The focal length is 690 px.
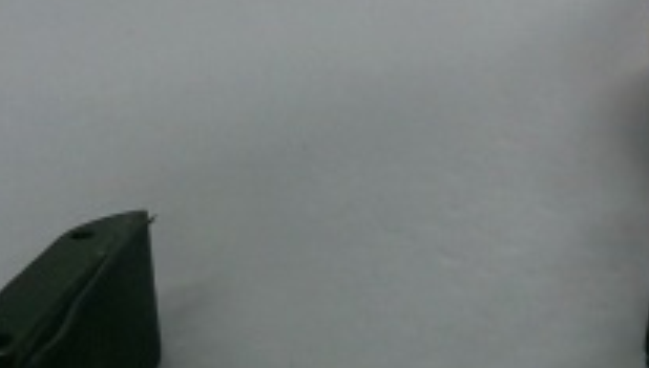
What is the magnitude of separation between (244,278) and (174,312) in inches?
0.51

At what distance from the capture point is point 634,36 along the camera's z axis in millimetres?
143

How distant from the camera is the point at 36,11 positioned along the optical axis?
15.3cm

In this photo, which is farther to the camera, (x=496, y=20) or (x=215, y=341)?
(x=496, y=20)

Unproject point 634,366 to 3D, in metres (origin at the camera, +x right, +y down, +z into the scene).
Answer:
(0.050, 0.030, 0.108)

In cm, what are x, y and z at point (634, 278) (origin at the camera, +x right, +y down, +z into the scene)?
(5.4, 1.6, 11.5)

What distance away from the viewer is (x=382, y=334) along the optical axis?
112 millimetres

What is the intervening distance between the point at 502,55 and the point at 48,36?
0.096 m

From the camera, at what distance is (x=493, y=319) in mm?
113

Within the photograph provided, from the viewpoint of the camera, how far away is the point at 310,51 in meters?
0.144

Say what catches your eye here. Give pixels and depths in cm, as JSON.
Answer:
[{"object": "pale grey-white mat", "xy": [310, 61], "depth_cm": 14.2}]

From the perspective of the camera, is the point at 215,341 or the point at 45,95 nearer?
the point at 215,341

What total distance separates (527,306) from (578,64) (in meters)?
0.055

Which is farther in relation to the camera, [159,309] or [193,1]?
[193,1]

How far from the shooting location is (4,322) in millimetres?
68

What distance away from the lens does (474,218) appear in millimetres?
123

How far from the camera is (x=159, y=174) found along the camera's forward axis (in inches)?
5.12

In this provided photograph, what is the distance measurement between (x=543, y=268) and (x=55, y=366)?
81 millimetres
